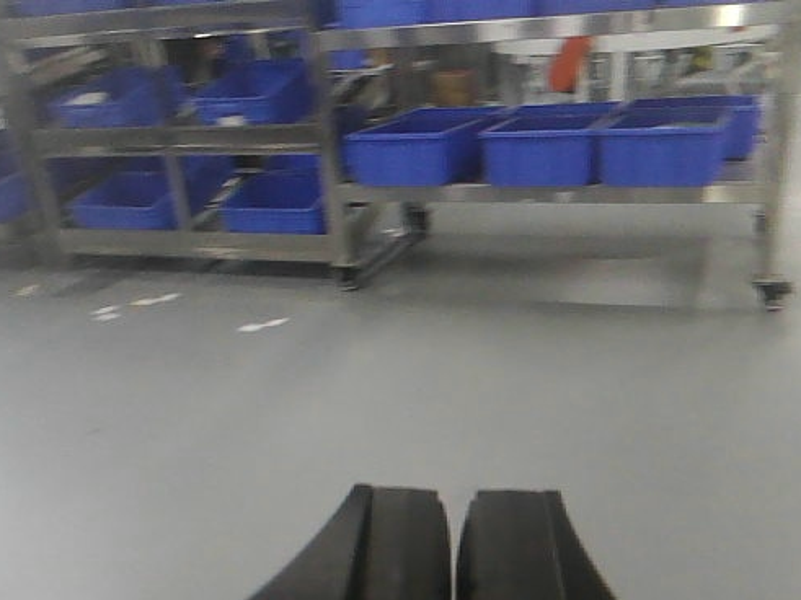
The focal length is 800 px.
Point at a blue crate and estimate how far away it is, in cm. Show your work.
Location: (653, 147)
Edges: (601, 146), (725, 146)
Apparent size = 725 − 601 = 124 px
Real size ≈ 33.9 cm
Depth = focal length × real size ÷ apparent size = 800 × 33.9 ÷ 124 = 218.7 cm
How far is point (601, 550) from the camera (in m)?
1.504
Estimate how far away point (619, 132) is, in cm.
230.4
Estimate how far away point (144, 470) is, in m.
1.932
